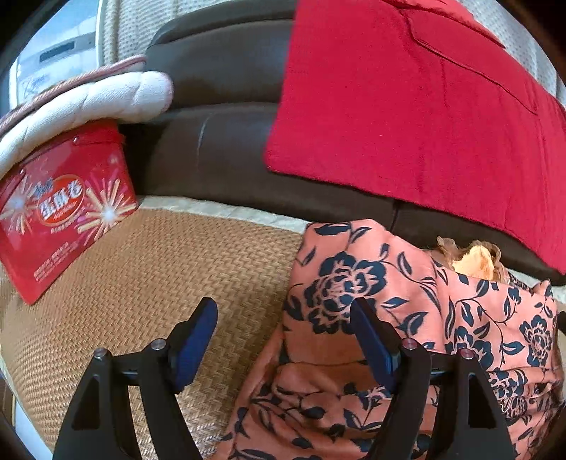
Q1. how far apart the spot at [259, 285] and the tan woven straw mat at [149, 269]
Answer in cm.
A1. 13.1 cm

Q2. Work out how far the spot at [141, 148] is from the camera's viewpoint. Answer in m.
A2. 0.318 m

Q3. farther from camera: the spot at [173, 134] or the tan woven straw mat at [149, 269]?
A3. the spot at [173, 134]

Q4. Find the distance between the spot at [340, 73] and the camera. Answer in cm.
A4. 24.4 cm

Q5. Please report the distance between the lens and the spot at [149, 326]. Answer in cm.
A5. 16.4 cm

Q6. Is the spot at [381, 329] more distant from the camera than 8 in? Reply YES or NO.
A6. NO

